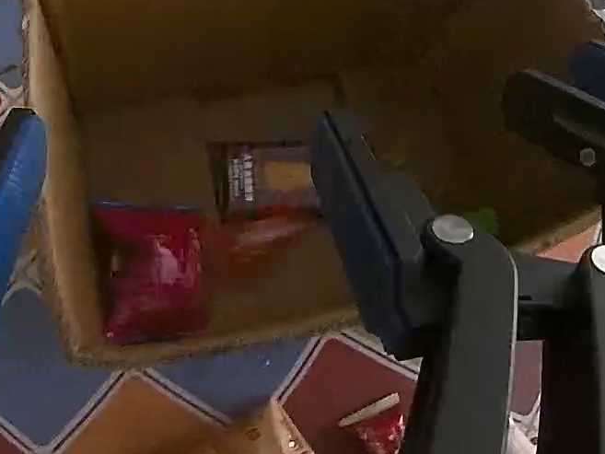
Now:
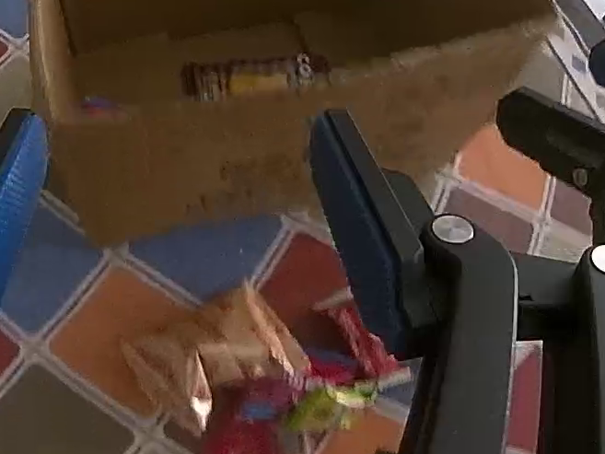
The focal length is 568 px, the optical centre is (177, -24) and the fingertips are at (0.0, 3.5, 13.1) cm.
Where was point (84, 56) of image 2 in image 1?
[91, 120]
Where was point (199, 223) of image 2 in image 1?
[222, 345]
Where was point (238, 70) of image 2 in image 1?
[273, 150]
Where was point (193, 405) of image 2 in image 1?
out of view
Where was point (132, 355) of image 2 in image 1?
out of view
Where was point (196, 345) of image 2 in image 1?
out of view
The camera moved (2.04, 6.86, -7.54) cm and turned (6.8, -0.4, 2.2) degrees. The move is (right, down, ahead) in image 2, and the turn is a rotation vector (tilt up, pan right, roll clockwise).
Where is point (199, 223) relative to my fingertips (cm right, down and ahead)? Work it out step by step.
In image 1: (222, 345)
Lens distortion: too large to triangulate
Depth by eye ≈ 28.4 cm
Right of the camera ≈ 1.2 cm
Down from the camera ≈ 13.2 cm
From the fingertips = (right, down, depth) - fingertips = (1.2, 13.2, 28.4) - (0.0, 3.5, 13.1) = (1.2, 9.7, 15.3) cm
Between the fingers? no
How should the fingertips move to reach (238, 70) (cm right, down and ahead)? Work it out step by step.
In image 1: (273, 150)
Lens distortion: small
Corrected for the turn = (273, 150) rotated by (-6.8, 0.4, -2.2) degrees = (290, 223)
Shift in y = 223 - 70 = 153 px
Pixels from centre = 223 - (-24) = 247 px
Depth = (focal length · move down - pixels from centre · move ahead) / shift = (568 · 6.86 - 247 · (-7.54)) / 153 = (3896.48 - (-1862.38)) / 153 = 5758.86 / 153 = 37.6 cm
Right of the camera = (x - centre x) · depth / focal length = (238 - 177) · 37.6 / 568 = 4.0 cm
Down from the camera = (y - centre y) · depth / focal length = (70 - (-24)) · 37.6 / 568 = 6.2 cm
From the fingertips = (right, down, depth) - fingertips = (4.0, 6.2, 37.6) - (0.0, 3.5, 13.1) = (4.0, 2.7, 24.5) cm
Between the fingers? no
